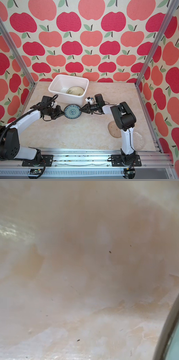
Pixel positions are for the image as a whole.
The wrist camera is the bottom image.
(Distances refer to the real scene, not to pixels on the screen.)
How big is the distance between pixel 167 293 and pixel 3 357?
14.3 centimetres

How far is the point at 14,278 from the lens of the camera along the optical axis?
14.9cm

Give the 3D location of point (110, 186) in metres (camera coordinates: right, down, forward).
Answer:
(0.016, -0.054, 0.162)

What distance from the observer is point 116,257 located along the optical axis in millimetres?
176

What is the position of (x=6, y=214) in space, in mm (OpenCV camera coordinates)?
(-42, -27, 140)

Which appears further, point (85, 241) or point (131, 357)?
point (131, 357)

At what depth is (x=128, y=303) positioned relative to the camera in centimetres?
19.1

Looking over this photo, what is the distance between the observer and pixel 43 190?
14.5 centimetres

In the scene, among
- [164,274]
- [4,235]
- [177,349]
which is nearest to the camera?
[177,349]

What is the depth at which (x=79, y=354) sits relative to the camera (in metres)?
0.18

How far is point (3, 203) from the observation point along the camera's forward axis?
138 mm

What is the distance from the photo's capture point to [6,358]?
15.6 centimetres

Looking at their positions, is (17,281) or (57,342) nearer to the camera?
(17,281)

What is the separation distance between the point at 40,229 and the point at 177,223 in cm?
11.9

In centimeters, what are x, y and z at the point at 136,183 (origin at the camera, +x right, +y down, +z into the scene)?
(3.6, -6.0, 17.1)

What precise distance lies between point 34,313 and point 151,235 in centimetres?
10.6

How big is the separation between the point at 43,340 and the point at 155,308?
103 millimetres

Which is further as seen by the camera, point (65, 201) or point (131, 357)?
point (131, 357)

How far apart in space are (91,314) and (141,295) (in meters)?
0.05

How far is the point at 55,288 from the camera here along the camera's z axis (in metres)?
0.16

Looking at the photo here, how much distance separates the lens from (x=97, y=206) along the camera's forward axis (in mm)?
161

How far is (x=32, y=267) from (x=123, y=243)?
0.07m

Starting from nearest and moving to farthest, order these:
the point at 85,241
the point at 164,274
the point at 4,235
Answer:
the point at 4,235, the point at 85,241, the point at 164,274
